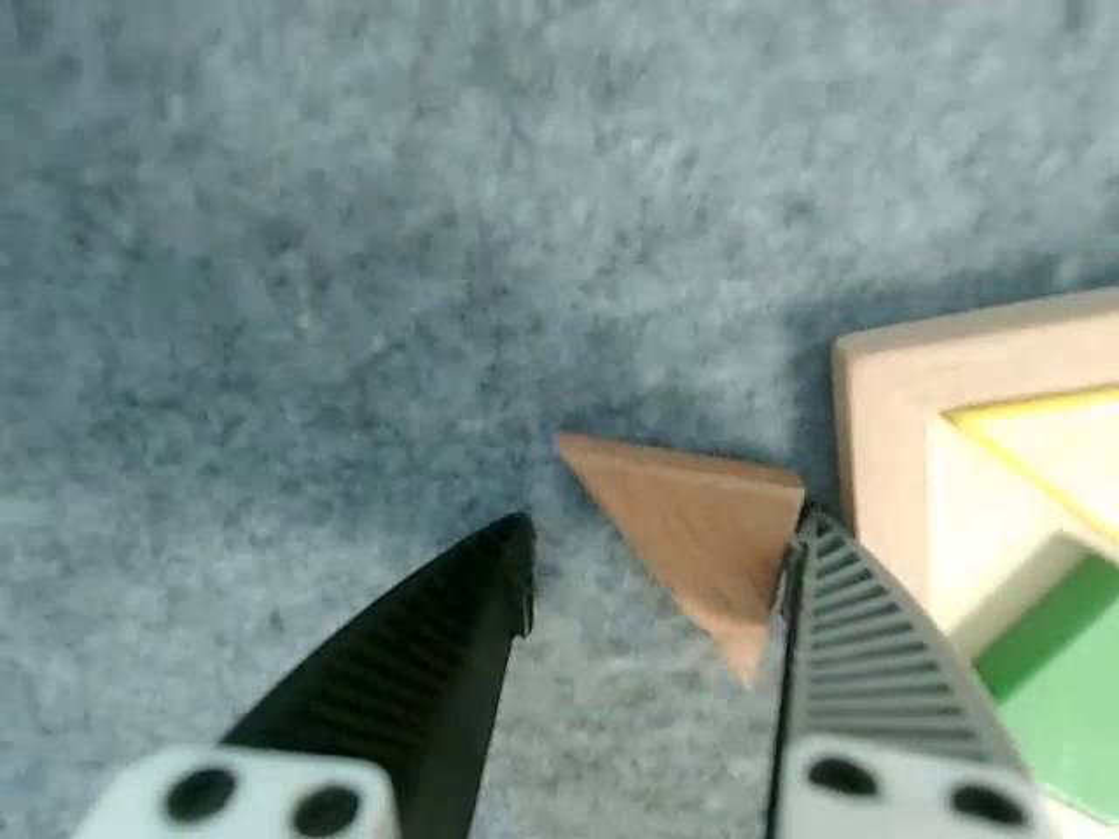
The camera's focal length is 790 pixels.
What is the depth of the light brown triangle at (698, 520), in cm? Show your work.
Actual size ≈ 2.3 cm
Opposite edges: (646, 563), (766, 467)
Size in pixels = √((766 − 646)² + (563 − 467)²) = 154 px
Depth = focal length × actual size ÷ size in pixels = 790 × 2.3 ÷ 154 = 11.8 cm
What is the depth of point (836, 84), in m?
0.095
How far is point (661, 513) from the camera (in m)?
0.113
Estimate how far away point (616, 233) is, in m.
0.103
